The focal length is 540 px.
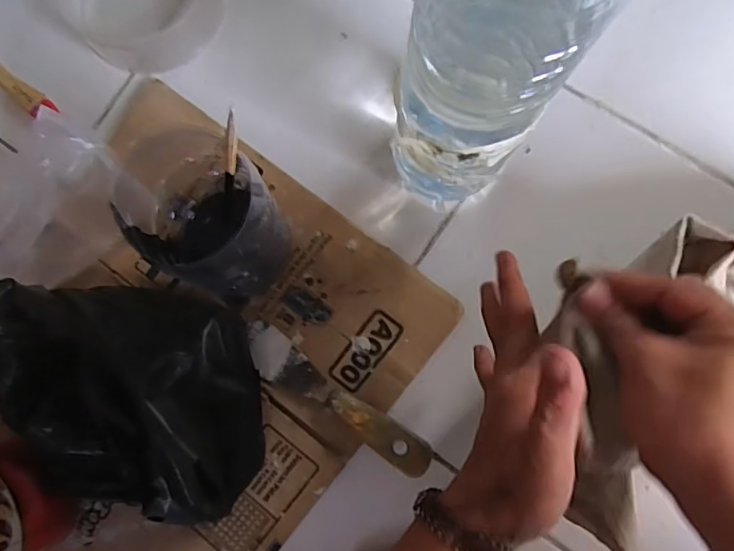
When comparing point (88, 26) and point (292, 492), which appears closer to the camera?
point (292, 492)

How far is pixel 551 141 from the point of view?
18.07 inches

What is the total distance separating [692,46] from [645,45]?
33mm

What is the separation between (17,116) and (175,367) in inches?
11.76

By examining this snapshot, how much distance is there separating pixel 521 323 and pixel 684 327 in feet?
0.268

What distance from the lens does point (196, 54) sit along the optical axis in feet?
1.559

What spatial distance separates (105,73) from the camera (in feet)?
1.586

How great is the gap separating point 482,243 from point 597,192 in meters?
0.097

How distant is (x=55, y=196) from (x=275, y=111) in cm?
20.0

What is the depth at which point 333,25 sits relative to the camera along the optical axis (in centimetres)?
48.0

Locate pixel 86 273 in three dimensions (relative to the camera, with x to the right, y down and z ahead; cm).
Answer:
(-22.8, -0.1, 41.8)

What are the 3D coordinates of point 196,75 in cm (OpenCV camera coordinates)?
(-15.0, -17.2, 46.9)

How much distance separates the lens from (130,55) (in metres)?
0.467

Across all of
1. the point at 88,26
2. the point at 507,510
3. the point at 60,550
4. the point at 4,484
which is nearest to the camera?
the point at 507,510

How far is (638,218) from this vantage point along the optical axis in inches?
17.74

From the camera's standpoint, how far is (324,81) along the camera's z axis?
0.474 m

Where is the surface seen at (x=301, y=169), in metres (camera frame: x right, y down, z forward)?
(-0.057, -0.088, 0.461)

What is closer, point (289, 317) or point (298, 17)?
point (289, 317)

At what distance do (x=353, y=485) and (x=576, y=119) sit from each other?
33.6cm

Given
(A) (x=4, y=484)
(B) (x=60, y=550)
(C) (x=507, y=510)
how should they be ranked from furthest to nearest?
(B) (x=60, y=550) → (A) (x=4, y=484) → (C) (x=507, y=510)

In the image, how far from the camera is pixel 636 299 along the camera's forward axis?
0.988ft

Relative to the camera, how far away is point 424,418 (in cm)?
43.2

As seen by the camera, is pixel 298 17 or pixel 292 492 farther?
pixel 298 17
